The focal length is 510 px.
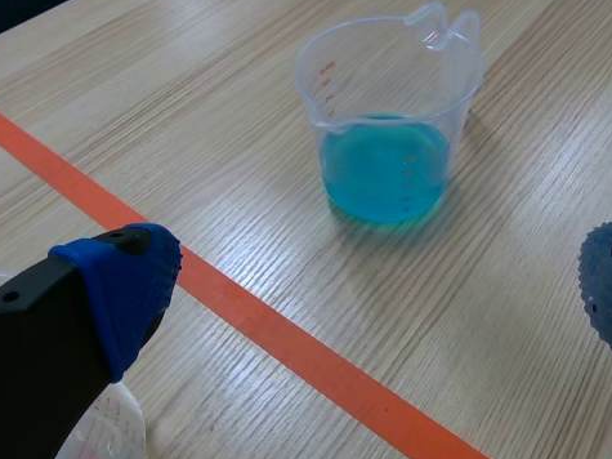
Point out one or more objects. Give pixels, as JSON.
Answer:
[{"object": "blue beaker", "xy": [389, 117]}]

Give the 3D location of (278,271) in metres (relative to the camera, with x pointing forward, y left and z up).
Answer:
(0.275, 0.014, -0.022)

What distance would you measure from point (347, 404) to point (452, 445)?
4.8 centimetres

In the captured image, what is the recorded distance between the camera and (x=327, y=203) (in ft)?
0.988

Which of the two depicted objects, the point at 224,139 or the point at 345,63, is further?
the point at 224,139

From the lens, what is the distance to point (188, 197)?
1.047ft

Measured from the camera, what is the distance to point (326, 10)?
1.455 feet

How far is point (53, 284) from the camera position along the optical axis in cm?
8.2

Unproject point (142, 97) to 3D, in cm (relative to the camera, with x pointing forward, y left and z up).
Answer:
(39.3, 12.4, 10.1)

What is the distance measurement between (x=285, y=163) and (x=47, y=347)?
25.4 centimetres

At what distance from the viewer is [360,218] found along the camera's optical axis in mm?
285

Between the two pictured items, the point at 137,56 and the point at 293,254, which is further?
the point at 137,56

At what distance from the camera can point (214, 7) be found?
1.545 feet

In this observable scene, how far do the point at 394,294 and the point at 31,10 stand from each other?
0.492 m

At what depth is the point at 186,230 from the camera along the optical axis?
0.994 feet

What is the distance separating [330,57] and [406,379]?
17.3cm

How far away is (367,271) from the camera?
267mm

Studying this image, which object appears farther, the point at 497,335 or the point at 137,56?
the point at 137,56
